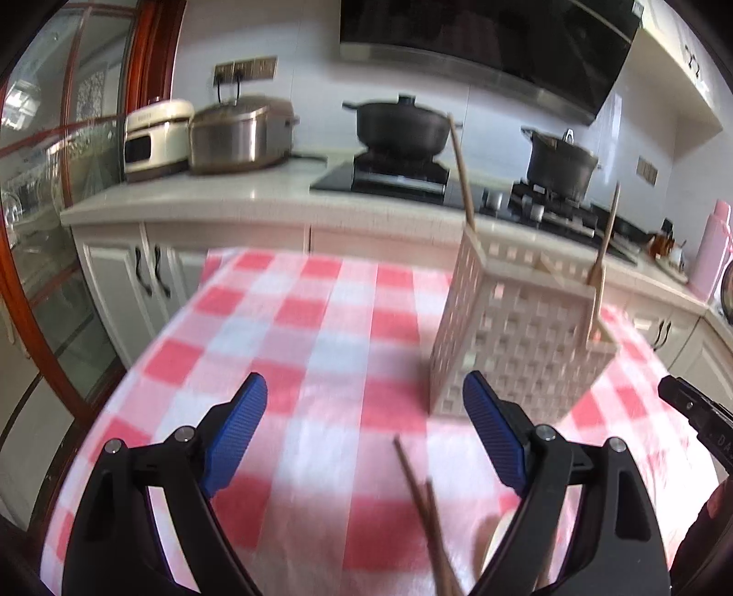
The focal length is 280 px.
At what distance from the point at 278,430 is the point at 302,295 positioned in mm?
196

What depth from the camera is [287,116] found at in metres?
0.642

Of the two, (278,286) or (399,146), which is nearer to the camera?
(278,286)

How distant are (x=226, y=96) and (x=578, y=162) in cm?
116.3

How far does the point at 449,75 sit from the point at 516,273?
949mm

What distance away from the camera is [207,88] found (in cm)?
72.9

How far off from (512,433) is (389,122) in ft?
2.024

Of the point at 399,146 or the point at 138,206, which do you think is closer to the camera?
the point at 138,206

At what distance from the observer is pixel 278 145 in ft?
2.171

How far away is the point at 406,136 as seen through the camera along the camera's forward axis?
536 mm

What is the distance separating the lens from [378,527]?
14.5 centimetres

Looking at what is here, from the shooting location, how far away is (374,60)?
0.647 metres

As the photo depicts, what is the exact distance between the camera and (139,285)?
53.3 cm

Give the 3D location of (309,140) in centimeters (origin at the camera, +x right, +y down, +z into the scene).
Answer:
(-19.7, -56.7, 86.6)

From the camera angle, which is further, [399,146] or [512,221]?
[399,146]

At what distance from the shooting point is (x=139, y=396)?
19.4cm

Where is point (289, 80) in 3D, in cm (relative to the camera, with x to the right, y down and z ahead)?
(-26.3, -76.8, 73.6)

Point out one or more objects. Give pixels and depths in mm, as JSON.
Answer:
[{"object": "white perforated basket", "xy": [518, 339], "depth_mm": 167}]
